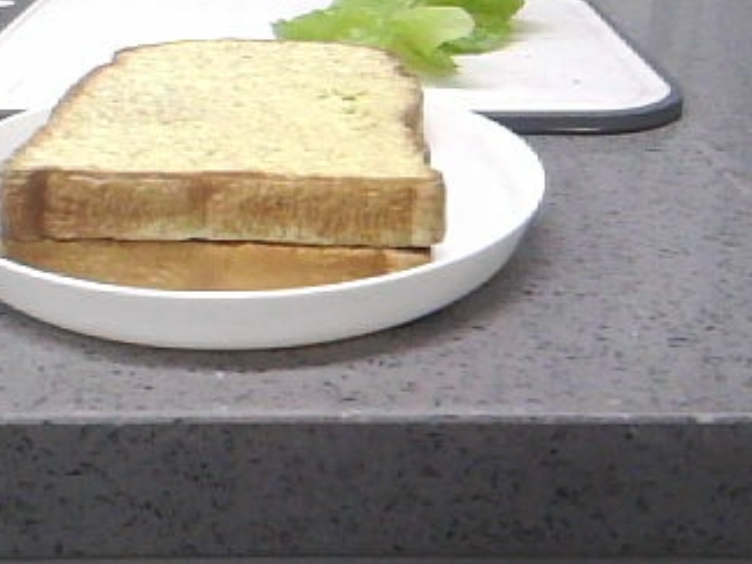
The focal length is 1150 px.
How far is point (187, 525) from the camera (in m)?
0.27
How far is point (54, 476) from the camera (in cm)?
26.4
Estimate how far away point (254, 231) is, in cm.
29.1
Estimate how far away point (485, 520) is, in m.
0.27
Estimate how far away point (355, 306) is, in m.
0.27
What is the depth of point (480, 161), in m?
0.38
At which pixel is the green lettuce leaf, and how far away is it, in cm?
(471, 5), 53.7 cm
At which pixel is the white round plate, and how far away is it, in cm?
(492, 185), 37.2 cm
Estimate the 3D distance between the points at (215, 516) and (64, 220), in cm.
8.4
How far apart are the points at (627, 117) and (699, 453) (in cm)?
20.8
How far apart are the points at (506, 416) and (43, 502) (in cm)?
10.9
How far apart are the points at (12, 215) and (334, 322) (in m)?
0.09
